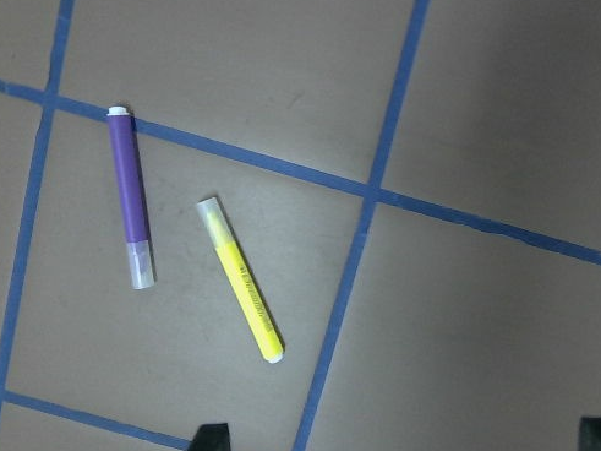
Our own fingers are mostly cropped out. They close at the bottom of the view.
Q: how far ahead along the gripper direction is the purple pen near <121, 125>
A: Looks like 255 mm.
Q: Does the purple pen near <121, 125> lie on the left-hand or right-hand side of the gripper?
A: Left!
